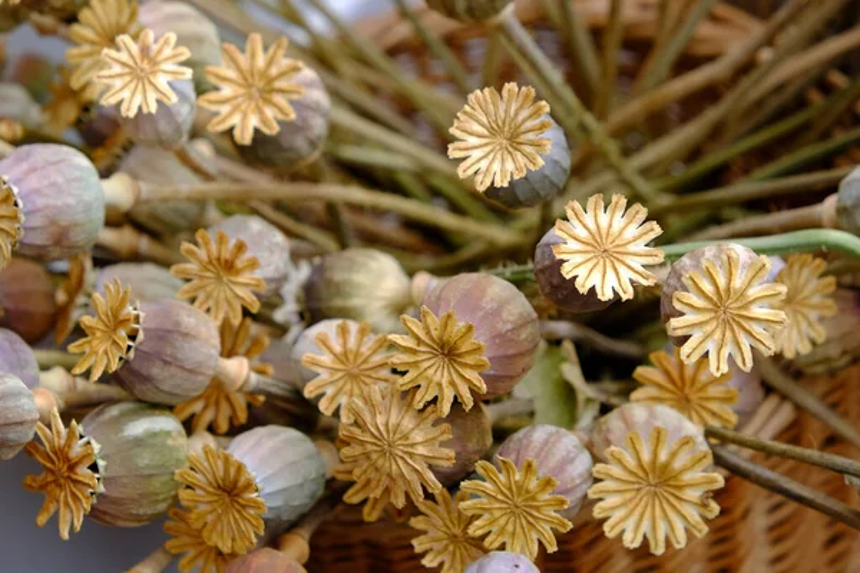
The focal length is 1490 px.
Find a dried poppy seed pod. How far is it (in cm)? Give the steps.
Location: (136, 461)
Endpoints: (135, 526), (138, 403)
Size in the image = √((138 − 135)² + (526 − 403)²) = 123 px
True size ≈ 3.4 cm
Depth = focal length × true size / size in the image = 1490 × 3.4 / 123 = 41.2 cm
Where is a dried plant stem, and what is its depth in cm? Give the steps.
Location: (330, 194)
Endpoints: (141, 182), (516, 234)
Size in the image = √((516 − 141)² + (234 − 182)²) = 379 px
True size ≈ 12.4 cm
Depth = focal length × true size / size in the image = 1490 × 12.4 / 379 = 48.7 cm
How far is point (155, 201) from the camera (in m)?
0.472
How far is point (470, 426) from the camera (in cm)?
40.4
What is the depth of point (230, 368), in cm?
42.7
